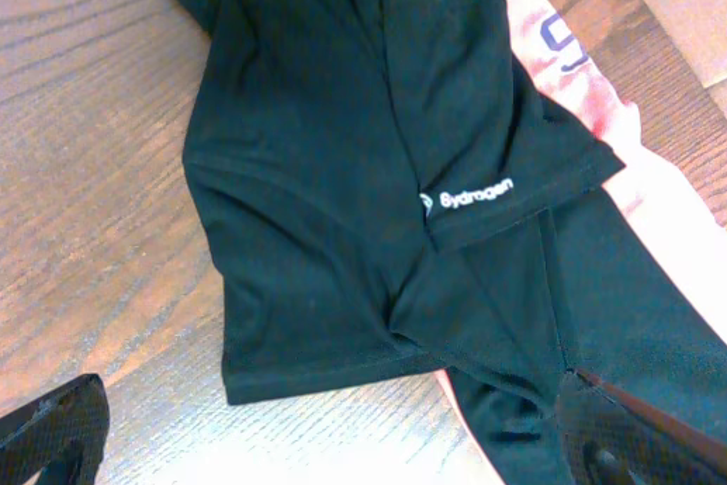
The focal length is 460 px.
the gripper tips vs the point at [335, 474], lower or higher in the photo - higher
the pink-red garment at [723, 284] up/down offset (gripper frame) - down 9.5 centimetres
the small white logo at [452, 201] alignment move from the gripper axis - right 8.1 centimetres / down 2.9 centimetres
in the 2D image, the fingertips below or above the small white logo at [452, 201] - below
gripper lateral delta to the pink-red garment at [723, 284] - right 29.1 centimetres
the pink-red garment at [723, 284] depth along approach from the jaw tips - 22.1 centimetres
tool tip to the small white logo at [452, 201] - 23.1 centimetres
